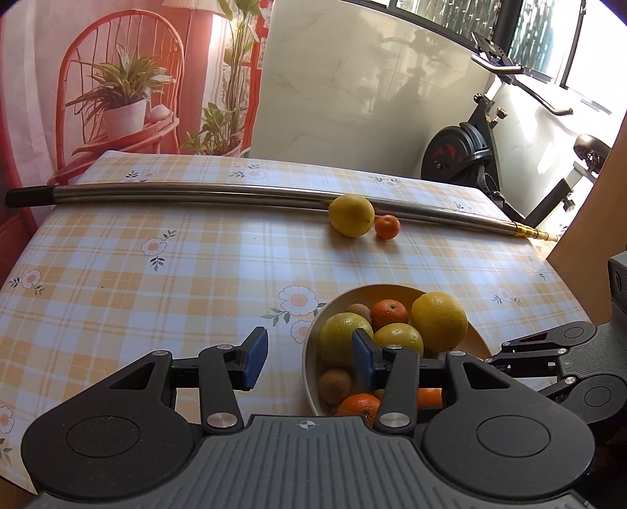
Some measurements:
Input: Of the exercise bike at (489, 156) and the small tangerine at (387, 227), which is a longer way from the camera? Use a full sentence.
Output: Out of the exercise bike at (489, 156) and the small tangerine at (387, 227), the one further from the camera is the exercise bike.
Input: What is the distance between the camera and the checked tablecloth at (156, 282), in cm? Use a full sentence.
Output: The estimated depth of the checked tablecloth at (156, 282) from the camera is 27.2 cm.
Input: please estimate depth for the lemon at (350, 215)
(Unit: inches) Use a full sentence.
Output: The distance from the camera to the lemon at (350, 215) is 14.1 in.
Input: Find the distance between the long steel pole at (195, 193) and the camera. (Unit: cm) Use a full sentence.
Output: The long steel pole at (195, 193) is at a depth of 36.8 cm.
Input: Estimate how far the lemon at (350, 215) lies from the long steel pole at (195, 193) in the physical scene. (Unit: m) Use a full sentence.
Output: Going straight from the long steel pole at (195, 193) to the lemon at (350, 215) covers 0.208 m.
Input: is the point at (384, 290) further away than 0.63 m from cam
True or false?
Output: false
